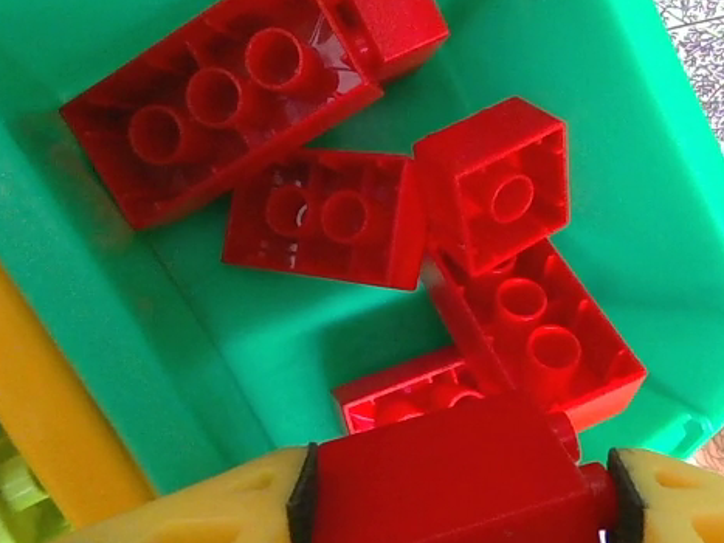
**Suppose the image is mirrored across its vertical midline. Is the green bin near (696,259) then left or right of centre?**
left

**If someone accidentally deleted half the image and the part of the green bin near (696,259) survived, which half went, right or left?**
left

